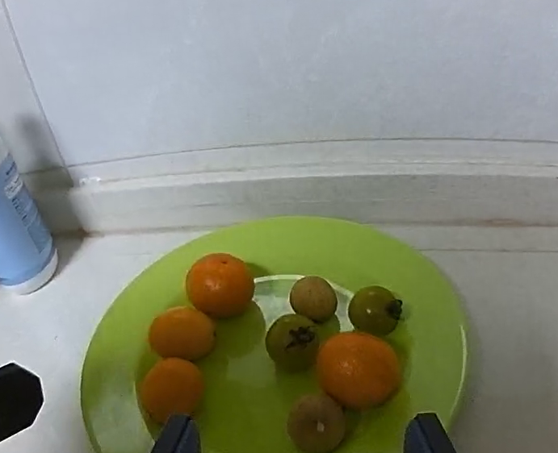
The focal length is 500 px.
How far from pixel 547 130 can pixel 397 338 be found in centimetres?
18.6

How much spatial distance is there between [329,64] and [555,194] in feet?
0.61

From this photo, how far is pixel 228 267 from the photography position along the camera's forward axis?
0.977 ft

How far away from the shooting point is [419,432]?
10.1 cm

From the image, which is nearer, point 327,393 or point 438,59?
point 327,393

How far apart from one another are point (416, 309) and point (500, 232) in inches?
4.56

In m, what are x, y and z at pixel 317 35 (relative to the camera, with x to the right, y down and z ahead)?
(0.024, -0.125, 0.306)

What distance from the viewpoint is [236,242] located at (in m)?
0.35

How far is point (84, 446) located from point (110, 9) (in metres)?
0.29

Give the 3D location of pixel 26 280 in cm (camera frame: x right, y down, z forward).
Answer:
(-20.6, 3.9, 36.6)

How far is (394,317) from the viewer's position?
26.5 centimetres

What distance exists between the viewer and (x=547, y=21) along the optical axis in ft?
0.87

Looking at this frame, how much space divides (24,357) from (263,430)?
0.638 ft

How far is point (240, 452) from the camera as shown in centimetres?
23.2

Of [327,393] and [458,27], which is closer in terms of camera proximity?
[327,393]

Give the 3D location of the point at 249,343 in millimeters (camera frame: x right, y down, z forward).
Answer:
(-18, 70, 291)

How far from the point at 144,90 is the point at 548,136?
0.959ft

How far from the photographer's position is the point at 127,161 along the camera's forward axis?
394 mm

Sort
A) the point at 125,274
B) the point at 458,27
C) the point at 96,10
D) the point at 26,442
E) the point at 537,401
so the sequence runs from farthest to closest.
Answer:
the point at 125,274
the point at 96,10
the point at 458,27
the point at 26,442
the point at 537,401

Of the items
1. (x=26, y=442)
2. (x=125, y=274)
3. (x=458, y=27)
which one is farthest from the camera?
(x=125, y=274)

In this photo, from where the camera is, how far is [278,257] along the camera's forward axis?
1.109 feet

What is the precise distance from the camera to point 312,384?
260mm

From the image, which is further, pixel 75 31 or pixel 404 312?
pixel 75 31
